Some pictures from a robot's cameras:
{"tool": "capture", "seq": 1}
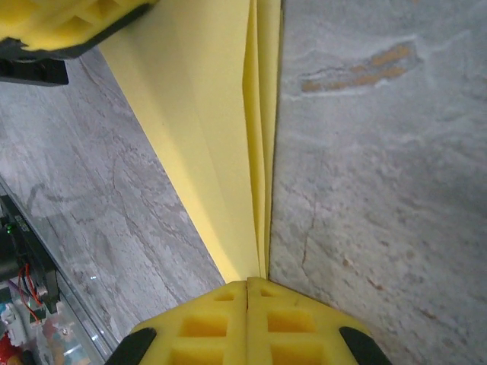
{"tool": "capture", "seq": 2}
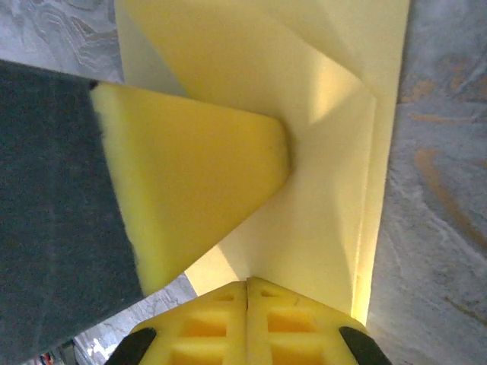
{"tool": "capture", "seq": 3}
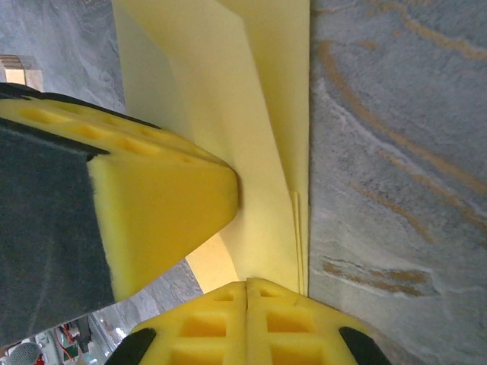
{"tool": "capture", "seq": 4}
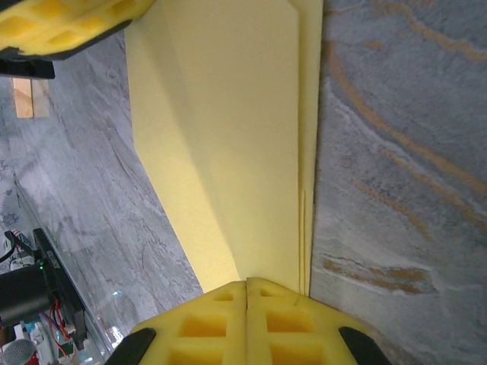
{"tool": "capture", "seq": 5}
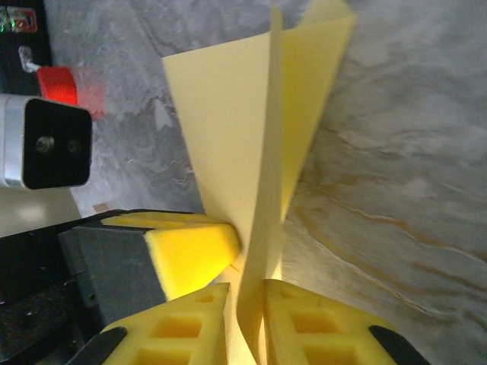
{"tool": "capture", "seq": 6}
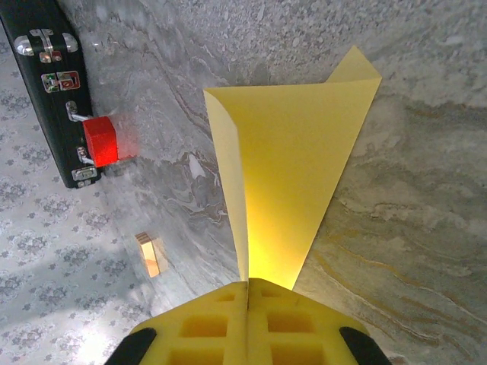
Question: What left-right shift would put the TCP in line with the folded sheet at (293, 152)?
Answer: right by 1.6 cm

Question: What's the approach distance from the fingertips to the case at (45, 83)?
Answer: roughly 32.0 cm

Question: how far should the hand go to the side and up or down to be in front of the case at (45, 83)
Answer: left by 25.0 cm and up by 2.8 cm

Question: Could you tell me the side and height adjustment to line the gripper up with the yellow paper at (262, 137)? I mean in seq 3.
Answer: right by 0.4 cm and up by 5.0 cm

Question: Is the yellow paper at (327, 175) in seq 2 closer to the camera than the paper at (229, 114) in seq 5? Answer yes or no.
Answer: yes

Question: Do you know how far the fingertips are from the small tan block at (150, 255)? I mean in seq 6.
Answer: roughly 35.1 cm

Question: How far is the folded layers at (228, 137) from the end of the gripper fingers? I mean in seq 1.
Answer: roughly 5.0 cm

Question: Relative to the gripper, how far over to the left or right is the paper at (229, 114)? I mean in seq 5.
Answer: left by 0.7 cm

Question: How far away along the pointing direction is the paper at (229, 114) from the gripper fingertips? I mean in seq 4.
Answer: roughly 1.5 cm

